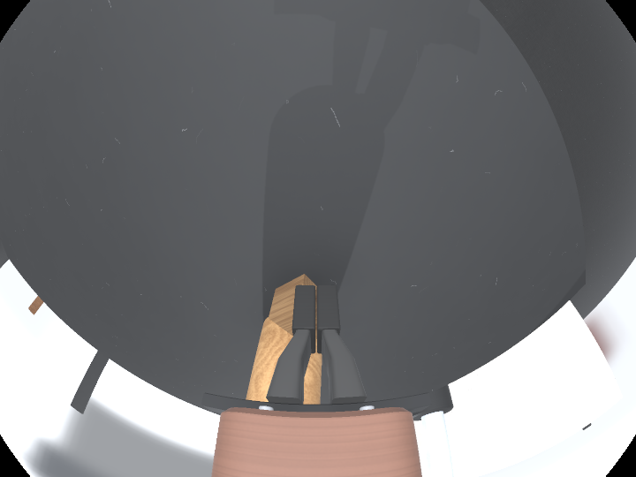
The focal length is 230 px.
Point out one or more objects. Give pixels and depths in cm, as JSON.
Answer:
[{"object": "block", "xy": [286, 303], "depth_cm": 13.5}]

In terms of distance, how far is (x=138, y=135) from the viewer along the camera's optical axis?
0.098 meters

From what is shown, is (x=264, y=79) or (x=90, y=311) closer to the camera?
(x=264, y=79)

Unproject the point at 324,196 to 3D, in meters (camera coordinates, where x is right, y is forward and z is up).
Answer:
(0.003, 0.118, 0.022)

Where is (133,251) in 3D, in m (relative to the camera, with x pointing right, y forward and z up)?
(-0.149, 0.147, -0.010)

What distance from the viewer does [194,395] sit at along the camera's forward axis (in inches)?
14.24

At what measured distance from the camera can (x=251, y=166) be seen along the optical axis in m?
0.110

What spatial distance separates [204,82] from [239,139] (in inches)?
1.41

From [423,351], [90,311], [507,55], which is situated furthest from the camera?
[90,311]

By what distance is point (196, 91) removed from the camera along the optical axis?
0.288 ft

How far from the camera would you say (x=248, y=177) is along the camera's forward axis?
114mm

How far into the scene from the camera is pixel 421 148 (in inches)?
3.96

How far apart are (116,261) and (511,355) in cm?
69.2

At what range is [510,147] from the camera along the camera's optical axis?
0.304ft

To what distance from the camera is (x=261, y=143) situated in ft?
0.340

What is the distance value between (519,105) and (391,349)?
22.0cm

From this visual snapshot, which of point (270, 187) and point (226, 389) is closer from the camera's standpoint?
point (270, 187)

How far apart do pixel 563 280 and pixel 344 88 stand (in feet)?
0.935
